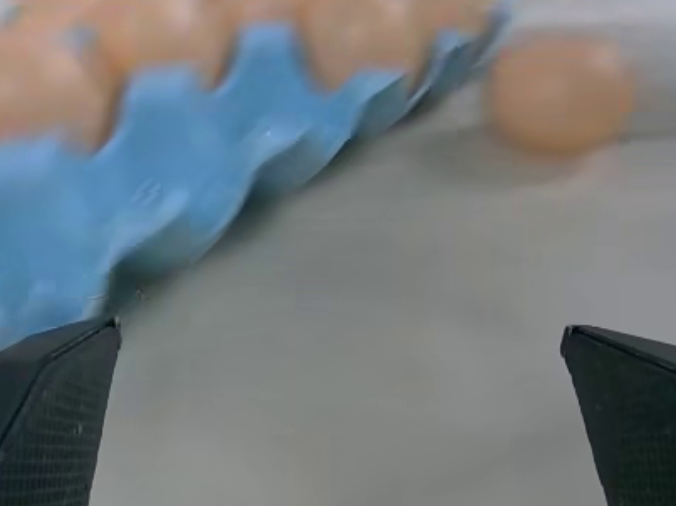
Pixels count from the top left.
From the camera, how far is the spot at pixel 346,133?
0.218m
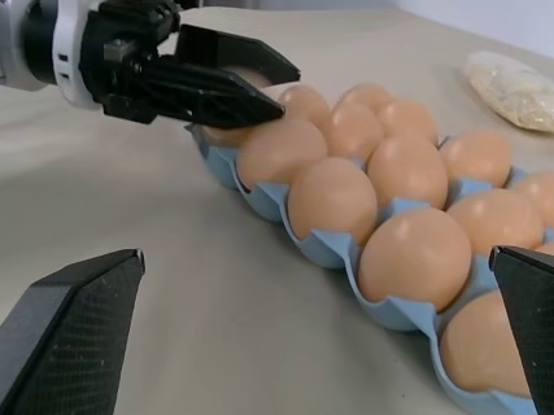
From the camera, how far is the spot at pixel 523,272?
0.091m
